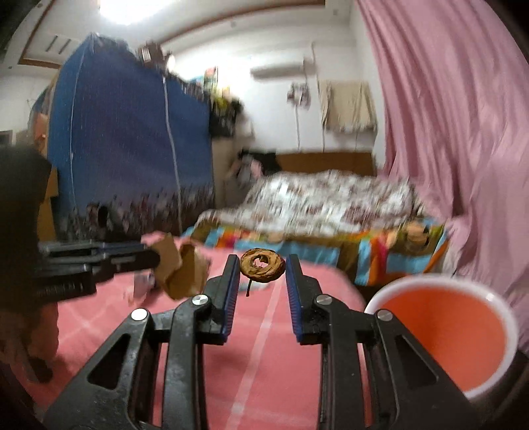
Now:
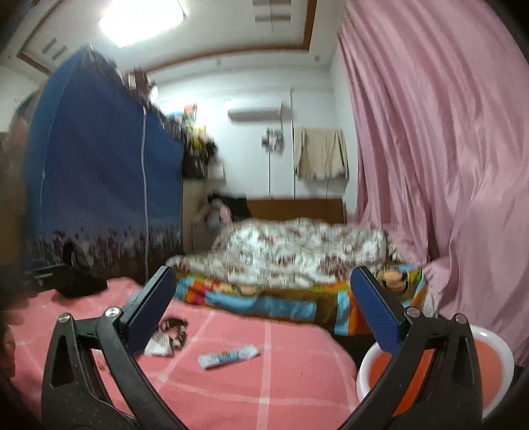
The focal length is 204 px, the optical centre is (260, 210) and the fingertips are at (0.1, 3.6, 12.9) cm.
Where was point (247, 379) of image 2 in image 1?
[255, 307]
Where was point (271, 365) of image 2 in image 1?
[280, 296]
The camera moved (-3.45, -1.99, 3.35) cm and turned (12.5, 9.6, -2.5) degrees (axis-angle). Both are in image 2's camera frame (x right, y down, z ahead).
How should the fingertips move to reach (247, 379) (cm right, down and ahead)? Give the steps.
In image 1: (255, 307)
Lens distortion: too large to triangulate
Estimated depth ≈ 16.6 cm
Right of the camera ≈ -1.4 cm
Down from the camera ≈ 18.7 cm
Offset = (right, down, depth) - fingertips = (-1.4, 18.7, 16.6) - (0.1, 3.6, 12.9) = (-1.5, 15.1, 3.7) cm
Is that point where the fingertips would close? no
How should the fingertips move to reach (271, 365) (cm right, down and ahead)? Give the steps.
In image 1: (280, 296)
Lens distortion: too large to triangulate
Estimated depth ≈ 19.6 cm
Right of the camera ≈ 1.4 cm
Down from the camera ≈ 18.9 cm
Offset = (right, down, depth) - fingertips = (1.4, 18.9, 19.6) - (0.1, 3.6, 12.9) = (1.3, 15.3, 6.7) cm
Is that point where the fingertips would close? no
